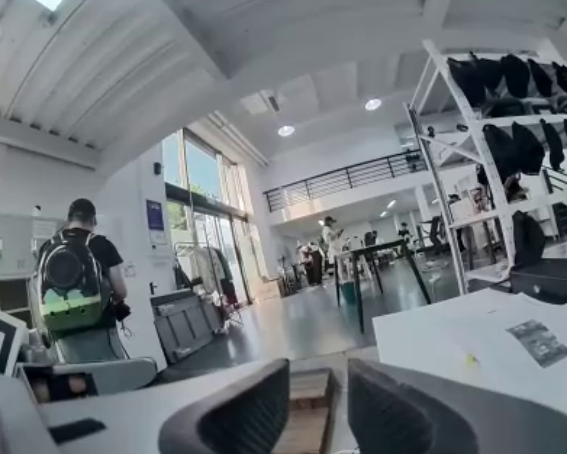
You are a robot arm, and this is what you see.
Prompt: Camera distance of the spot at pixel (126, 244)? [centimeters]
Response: ~250.3cm

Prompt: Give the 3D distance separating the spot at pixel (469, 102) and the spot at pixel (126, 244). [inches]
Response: ~133.9in

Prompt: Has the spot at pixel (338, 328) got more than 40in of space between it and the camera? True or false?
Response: true

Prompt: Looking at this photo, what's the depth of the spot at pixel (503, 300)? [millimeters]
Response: ~392mm

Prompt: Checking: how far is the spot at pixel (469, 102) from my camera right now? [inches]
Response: ~30.1in

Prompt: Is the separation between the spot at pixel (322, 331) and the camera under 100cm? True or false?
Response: false

